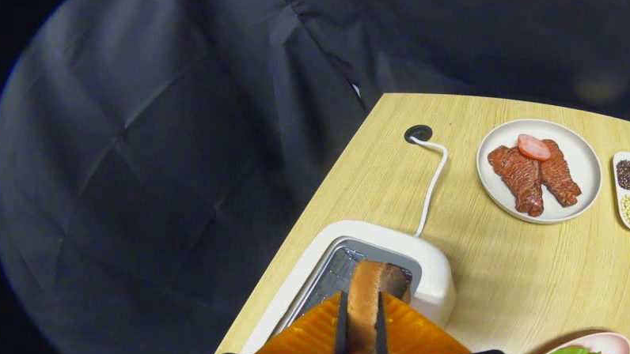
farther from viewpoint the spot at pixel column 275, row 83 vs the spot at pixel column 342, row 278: The spot at pixel column 275, row 83
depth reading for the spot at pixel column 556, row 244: 21 cm
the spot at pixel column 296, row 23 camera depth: 68 cm
